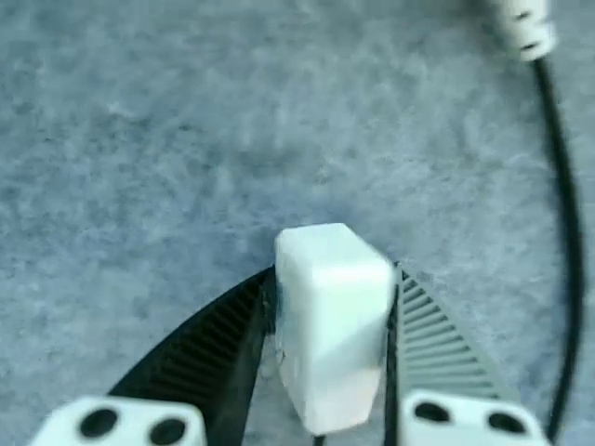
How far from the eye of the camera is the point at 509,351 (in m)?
0.130

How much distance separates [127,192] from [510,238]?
109mm

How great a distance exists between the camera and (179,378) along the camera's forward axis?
86mm

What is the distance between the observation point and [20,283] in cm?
12.1

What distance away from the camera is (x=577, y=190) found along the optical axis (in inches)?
4.63

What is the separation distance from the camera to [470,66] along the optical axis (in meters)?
0.109

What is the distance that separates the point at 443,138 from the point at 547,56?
33mm

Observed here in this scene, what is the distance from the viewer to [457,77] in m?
0.109

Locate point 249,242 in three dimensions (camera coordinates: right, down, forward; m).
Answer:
(-0.013, 0.006, 0.120)

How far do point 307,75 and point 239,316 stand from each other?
0.211 feet

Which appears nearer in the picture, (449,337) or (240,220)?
(449,337)

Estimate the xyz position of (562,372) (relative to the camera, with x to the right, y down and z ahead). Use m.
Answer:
(0.084, 0.047, 0.132)

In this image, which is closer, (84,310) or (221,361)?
(221,361)

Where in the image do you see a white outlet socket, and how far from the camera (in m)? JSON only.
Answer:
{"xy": [331, 321], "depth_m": 0.103}

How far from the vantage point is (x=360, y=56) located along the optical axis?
0.353ft

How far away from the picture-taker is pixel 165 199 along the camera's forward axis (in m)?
0.116

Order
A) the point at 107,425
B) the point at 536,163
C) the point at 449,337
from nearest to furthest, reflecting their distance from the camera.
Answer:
the point at 107,425
the point at 449,337
the point at 536,163
